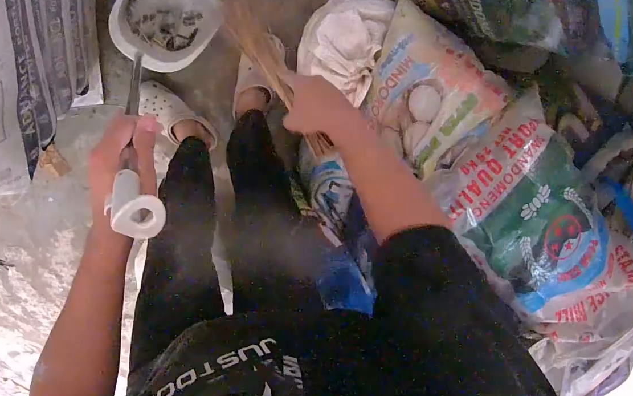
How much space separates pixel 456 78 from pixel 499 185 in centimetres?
23.3

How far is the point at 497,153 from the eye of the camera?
0.539 m

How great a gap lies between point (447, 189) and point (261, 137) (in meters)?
0.498

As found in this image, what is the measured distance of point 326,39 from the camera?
0.705 metres

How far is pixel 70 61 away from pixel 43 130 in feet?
0.597

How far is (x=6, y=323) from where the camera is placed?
1.402 meters

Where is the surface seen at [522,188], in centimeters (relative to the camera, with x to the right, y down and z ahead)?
(35.9, -0.8, 53.0)

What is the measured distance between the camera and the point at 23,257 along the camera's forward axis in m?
1.106

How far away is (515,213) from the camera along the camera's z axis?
545mm

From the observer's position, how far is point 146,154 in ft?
0.999

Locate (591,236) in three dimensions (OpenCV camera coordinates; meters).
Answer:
(0.506, 0.083, 0.491)

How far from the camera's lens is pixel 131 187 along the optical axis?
0.263 m

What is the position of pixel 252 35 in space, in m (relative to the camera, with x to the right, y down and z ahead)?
(-0.162, -0.426, 0.843)

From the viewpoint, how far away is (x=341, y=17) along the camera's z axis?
0.684m

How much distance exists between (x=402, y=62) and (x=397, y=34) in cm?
7.4

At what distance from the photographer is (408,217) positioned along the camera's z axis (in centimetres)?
76.0
